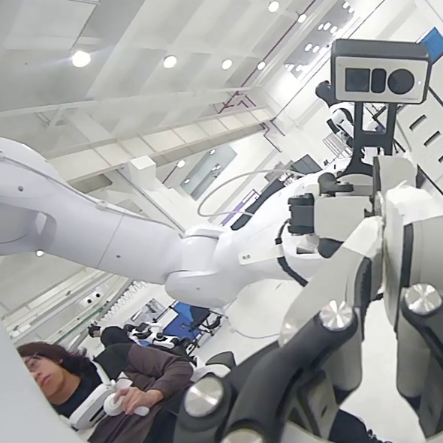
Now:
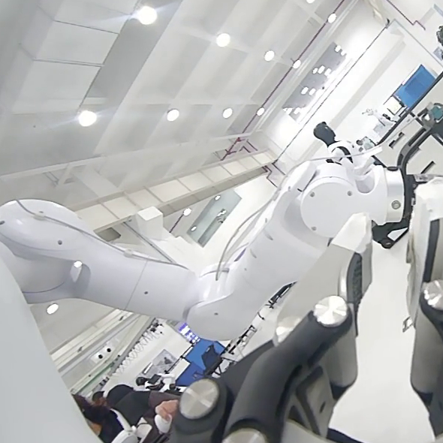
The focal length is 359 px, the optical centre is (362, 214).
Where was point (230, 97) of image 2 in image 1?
[231, 47]
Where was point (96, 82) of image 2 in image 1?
[91, 21]
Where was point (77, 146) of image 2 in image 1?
[70, 88]
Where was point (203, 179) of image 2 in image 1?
[199, 131]
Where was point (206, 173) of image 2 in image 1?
[201, 125]
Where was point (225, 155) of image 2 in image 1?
[222, 108]
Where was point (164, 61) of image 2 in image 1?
[162, 4]
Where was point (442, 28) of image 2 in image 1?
out of view
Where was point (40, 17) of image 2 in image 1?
out of view
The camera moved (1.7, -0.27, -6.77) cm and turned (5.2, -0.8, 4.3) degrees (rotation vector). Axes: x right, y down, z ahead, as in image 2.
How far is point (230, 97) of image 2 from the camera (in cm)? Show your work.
In image 1: (231, 47)
Lens distortion: small
Corrected for the turn = (231, 47) rotated by (-5.2, 0.8, -4.3) degrees = (231, 95)
Parallax in y = 95 − 97 = -2 px, too small to triangulate
Depth ≈ 586.2 cm
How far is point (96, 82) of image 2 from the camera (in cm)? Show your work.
In image 1: (91, 21)
Lens distortion: too large to triangulate
Depth ≈ 367.4 cm
